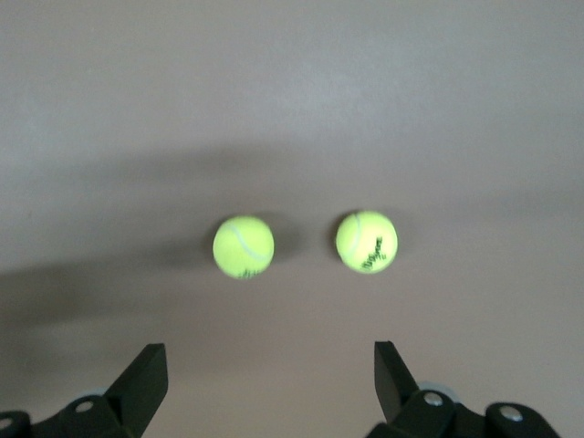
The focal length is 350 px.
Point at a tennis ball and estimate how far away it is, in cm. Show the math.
Location: (244, 239)
Edges: (243, 216), (243, 278)
Apparent span = 278 - 216 = 62 px
Real span ~ 6.7 cm
Depth = focal length * real span / apparent span = 350 * 6.7 / 62 = 37.8 cm
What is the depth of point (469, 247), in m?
0.436
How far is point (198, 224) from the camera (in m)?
0.416
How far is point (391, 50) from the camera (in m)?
0.376
